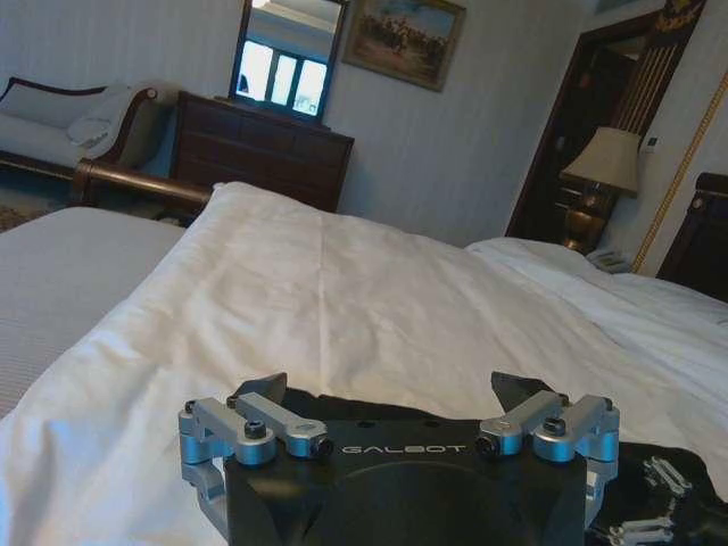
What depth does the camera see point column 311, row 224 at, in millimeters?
1337 mm
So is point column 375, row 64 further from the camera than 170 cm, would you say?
Yes
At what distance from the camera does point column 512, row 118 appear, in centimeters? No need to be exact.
367 cm
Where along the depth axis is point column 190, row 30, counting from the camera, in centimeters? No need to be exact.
313 cm
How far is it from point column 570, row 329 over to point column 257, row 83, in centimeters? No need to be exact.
298 cm
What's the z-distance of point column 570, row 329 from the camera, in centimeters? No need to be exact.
111 cm
